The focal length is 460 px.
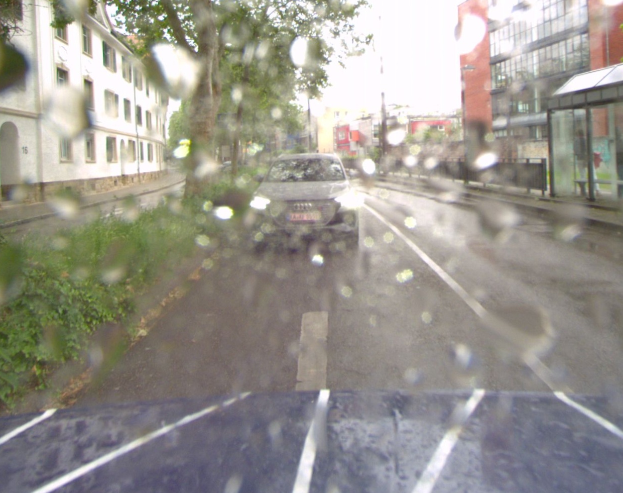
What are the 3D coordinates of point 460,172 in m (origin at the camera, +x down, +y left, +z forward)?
(-2.87, -5.77, 17.29)

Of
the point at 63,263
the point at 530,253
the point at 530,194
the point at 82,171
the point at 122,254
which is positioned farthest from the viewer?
the point at 82,171

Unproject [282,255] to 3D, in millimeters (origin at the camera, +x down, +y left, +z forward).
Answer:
(121, 473, 7929)

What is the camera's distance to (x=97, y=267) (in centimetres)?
612

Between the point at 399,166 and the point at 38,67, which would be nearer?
the point at 38,67

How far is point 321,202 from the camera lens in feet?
24.9

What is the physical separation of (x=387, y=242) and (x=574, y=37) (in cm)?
3431

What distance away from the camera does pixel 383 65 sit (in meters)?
27.0

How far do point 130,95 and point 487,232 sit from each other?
31343 mm

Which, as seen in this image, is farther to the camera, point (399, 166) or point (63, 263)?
point (399, 166)

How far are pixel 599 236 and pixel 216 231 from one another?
7.14m

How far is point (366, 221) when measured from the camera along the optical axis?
11387 mm

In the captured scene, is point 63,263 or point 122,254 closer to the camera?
point 122,254

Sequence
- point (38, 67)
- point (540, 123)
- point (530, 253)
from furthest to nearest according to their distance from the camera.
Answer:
point (540, 123)
point (38, 67)
point (530, 253)

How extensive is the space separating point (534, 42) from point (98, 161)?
1406 inches

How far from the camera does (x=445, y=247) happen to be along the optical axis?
813 cm

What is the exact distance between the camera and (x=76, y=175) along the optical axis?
76.6 ft

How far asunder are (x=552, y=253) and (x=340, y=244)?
133 inches

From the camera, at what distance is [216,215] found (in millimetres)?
9218

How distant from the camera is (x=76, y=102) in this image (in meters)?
23.1

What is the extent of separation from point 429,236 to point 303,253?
2.89 metres

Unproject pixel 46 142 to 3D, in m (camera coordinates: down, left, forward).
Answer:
(-4.66, 11.78, 20.28)

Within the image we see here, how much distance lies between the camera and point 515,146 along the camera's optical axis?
29.2 m
